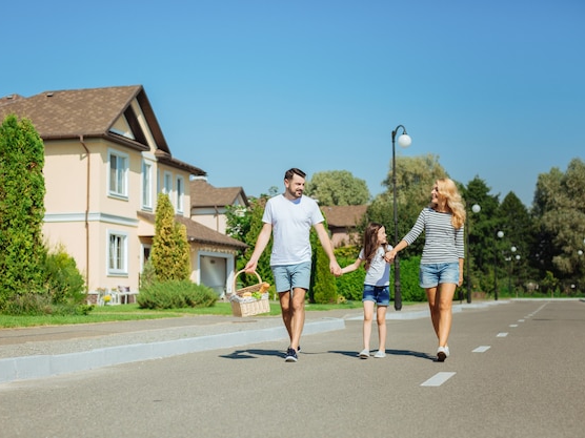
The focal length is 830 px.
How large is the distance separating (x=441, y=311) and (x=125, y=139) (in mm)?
25557

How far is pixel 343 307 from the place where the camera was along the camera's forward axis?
107ft

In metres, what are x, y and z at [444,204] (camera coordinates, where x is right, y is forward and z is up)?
(1.81, 9.92, 0.17)

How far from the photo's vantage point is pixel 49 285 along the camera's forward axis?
20.1 metres

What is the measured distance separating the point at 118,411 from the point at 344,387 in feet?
7.06

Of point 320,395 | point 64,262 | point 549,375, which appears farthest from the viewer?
point 64,262

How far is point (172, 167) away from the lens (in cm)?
4064

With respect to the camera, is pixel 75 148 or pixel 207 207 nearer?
pixel 75 148

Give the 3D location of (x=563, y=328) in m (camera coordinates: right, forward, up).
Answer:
(5.89, 18.21, -2.38)

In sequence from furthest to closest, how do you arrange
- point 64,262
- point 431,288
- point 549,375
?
1. point 64,262
2. point 431,288
3. point 549,375

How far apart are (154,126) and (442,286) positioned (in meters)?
29.3

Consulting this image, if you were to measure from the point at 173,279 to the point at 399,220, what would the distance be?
105 feet

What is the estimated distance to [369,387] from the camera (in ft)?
24.4

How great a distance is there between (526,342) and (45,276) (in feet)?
38.6

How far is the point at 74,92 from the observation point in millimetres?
37087

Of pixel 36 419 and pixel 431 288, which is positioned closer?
pixel 36 419

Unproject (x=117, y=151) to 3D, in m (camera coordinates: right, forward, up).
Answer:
(-7.09, 33.62, 2.72)

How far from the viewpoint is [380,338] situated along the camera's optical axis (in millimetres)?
10751

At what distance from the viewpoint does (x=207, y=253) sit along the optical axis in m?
40.9

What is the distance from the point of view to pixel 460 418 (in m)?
5.68

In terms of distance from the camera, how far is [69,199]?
32.6m

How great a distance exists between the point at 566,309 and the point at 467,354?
93.7ft

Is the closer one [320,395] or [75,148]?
[320,395]
